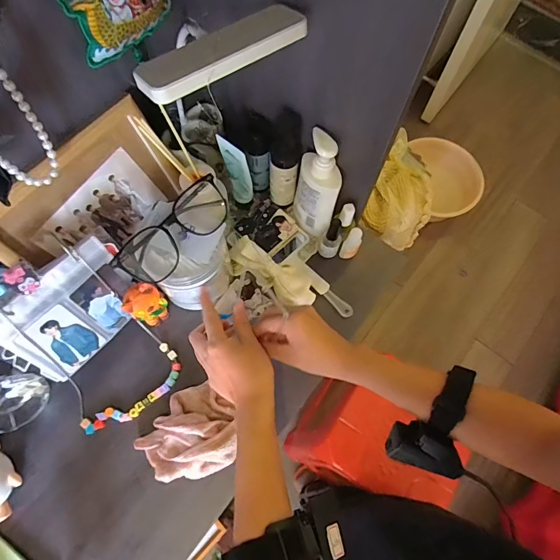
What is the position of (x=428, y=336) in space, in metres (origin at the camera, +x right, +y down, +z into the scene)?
(0.544, 0.207, 1.417)

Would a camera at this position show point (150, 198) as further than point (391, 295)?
No

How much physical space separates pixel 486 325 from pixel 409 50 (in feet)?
4.097

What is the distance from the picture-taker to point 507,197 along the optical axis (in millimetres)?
1513

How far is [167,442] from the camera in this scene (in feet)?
1.434

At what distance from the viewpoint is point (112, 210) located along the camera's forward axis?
48.9cm

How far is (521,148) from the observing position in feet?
4.587

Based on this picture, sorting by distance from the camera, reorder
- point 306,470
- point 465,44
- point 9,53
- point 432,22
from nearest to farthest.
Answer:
point 432,22
point 9,53
point 306,470
point 465,44

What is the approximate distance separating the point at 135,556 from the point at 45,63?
50.9cm

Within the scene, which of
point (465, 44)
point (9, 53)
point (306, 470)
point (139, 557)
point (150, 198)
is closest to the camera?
point (9, 53)

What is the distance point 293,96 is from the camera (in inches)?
16.94

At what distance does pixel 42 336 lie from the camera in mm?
414

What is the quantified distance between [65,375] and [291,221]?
0.347m

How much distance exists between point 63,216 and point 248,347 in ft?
0.878

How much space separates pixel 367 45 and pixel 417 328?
124.1cm

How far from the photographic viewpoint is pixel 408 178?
101.8 cm

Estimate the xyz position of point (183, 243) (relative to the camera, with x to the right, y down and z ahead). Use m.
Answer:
(-0.107, -0.041, 0.427)

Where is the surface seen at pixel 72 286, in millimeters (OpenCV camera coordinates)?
(-225, 7, 419)

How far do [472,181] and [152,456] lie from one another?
1.394 m

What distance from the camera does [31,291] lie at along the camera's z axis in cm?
39.3

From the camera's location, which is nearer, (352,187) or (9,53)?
(9,53)

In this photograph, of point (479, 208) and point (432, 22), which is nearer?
point (432, 22)

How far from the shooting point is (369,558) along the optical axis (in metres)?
0.557
